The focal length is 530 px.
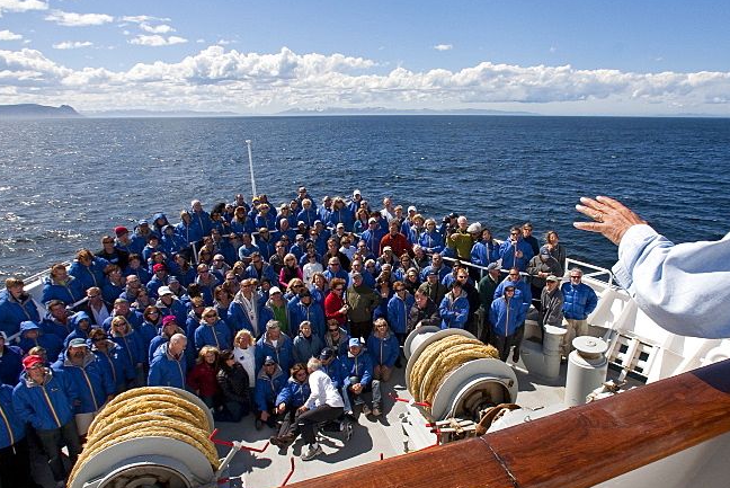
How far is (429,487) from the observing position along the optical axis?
1.09m

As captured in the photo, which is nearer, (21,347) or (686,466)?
(686,466)

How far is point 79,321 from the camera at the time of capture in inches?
315

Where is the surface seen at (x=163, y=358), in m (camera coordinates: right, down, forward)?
(-2.54, 1.49, 6.99)

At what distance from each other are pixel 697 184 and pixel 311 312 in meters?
49.3

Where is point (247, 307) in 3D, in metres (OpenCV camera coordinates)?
(-1.83, 1.02, 8.59)

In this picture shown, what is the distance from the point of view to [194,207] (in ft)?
45.9

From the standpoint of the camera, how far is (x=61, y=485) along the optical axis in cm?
634

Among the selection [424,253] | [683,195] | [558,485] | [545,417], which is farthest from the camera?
[683,195]

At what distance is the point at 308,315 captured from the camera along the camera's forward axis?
8515 mm

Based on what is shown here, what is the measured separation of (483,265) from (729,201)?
120ft

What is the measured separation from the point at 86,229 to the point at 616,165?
55415 mm

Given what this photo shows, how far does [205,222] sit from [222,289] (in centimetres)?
595

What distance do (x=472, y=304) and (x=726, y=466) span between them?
771 cm

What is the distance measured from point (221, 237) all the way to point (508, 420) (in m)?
10.5

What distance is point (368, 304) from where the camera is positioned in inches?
347

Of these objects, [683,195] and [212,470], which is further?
[683,195]

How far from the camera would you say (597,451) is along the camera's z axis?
46.9 inches

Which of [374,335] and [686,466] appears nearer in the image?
[686,466]

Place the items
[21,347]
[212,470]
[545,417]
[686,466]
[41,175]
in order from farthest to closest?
[41,175]
[21,347]
[212,470]
[686,466]
[545,417]

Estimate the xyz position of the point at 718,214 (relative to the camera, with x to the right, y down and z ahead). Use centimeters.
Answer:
(2277, -189, 3218)

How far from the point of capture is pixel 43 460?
684 cm

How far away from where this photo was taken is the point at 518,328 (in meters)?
8.11
